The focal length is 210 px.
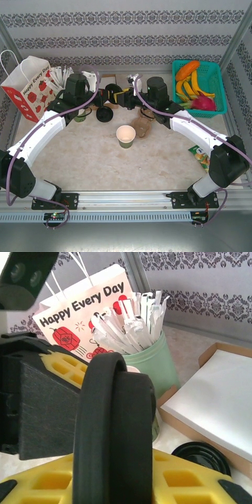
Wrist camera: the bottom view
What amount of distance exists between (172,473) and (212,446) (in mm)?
289

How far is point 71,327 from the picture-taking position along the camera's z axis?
1.454 ft

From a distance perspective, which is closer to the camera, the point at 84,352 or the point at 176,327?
the point at 84,352

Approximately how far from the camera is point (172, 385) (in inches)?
16.73

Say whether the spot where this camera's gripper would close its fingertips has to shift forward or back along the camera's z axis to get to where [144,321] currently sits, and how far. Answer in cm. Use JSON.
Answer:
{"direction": "forward", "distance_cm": 23.8}

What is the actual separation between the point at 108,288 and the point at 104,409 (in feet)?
1.292

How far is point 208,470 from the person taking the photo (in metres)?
0.070

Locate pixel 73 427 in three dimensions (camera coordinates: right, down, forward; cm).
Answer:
(-2.8, 2.6, 10.7)

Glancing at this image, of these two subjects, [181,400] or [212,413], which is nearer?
[212,413]

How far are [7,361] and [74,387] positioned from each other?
0.038 metres

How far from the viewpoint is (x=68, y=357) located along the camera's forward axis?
137 millimetres

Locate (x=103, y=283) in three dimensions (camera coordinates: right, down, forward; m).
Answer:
(-0.044, -0.185, 0.402)

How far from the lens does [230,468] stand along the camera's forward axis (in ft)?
1.081

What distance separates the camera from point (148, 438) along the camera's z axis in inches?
2.64

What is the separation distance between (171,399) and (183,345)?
23.4 centimetres

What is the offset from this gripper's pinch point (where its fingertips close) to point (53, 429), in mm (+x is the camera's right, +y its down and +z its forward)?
(-35, -9, 15)

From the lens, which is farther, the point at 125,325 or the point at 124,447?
the point at 125,325

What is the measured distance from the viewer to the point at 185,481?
0.072 m

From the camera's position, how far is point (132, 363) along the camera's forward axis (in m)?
0.393

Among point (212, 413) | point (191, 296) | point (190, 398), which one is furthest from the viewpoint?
point (191, 296)

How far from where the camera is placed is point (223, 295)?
51.3cm

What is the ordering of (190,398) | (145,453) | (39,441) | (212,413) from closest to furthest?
1. (145,453)
2. (39,441)
3. (212,413)
4. (190,398)

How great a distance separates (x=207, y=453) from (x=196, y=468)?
11.28 inches

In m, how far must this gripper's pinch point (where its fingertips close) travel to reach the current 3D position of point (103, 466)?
0.038

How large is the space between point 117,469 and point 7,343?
9.2 cm

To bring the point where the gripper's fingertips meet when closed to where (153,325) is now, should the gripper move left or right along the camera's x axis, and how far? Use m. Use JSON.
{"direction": "right", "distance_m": 0.049}

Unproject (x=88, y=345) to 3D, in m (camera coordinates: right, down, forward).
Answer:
(-0.086, -0.074, 0.473)
